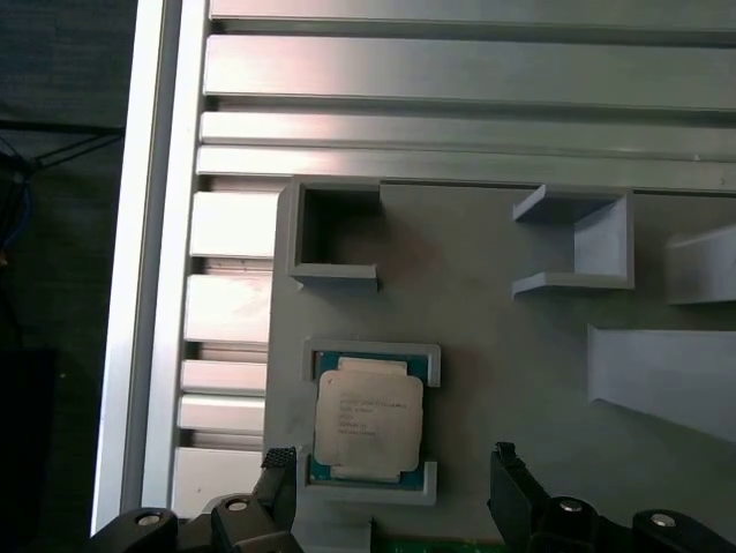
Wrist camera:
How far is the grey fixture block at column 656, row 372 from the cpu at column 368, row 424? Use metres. 0.106 metres
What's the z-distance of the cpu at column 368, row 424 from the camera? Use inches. 7.3 inches
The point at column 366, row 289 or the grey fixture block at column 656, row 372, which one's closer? the grey fixture block at column 656, row 372
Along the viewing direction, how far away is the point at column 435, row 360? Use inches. 7.5 inches
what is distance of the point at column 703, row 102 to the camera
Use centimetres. 21.7 centimetres
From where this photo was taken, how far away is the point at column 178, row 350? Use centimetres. 21.2 centimetres
